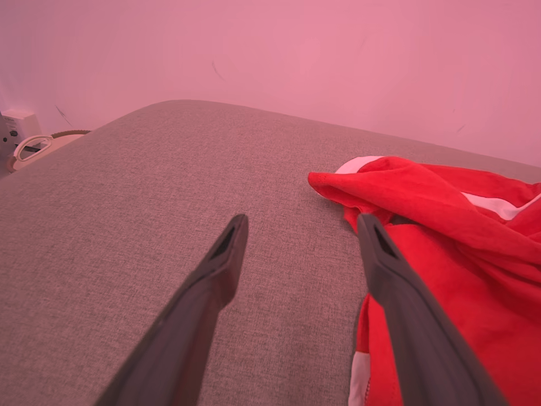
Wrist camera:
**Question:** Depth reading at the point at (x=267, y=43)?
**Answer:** 57.4 cm

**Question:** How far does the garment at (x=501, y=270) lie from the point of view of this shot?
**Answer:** 17.0 cm

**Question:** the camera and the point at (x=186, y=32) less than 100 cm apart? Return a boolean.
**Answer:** true

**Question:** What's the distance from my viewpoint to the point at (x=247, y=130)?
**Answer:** 37.4 cm

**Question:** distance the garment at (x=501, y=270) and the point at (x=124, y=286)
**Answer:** 26.1 cm

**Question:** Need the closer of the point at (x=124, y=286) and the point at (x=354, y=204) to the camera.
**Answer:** the point at (x=124, y=286)

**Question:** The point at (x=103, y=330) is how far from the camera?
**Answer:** 16.6 cm

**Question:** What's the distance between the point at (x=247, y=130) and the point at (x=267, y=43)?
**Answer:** 30.9 cm

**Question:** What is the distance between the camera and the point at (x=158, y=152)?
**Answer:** 31.2 cm

